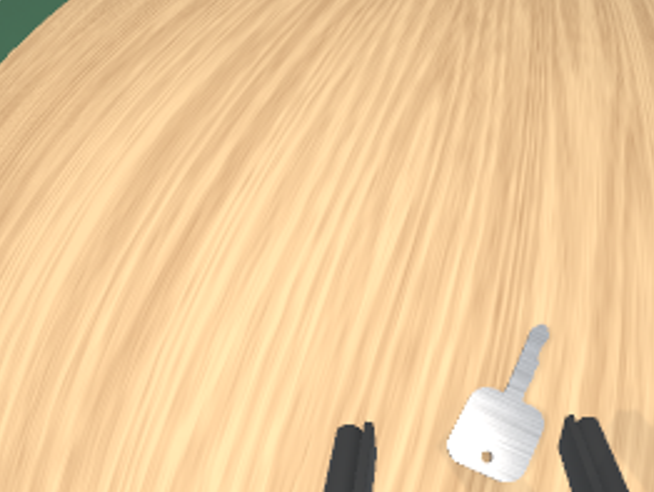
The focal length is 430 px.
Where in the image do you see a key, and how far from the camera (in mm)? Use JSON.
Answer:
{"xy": [502, 420], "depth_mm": 116}

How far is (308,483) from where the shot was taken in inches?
4.69

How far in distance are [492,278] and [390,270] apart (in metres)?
0.04

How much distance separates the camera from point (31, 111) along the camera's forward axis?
248mm

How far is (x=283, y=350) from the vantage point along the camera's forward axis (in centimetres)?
14.3

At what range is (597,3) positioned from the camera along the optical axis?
24.6 centimetres

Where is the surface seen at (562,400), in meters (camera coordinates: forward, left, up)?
(0.119, -0.075, -0.052)

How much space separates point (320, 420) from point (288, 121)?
13.4 centimetres

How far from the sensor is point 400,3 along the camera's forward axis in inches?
9.87

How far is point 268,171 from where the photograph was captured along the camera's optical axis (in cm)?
18.4

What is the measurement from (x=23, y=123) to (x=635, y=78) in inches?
15.65

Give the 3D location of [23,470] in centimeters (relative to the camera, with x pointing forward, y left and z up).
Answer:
(12.9, 12.8, -8.6)

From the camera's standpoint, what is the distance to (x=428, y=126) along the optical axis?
7.37 inches

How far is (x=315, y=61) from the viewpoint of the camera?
223 mm
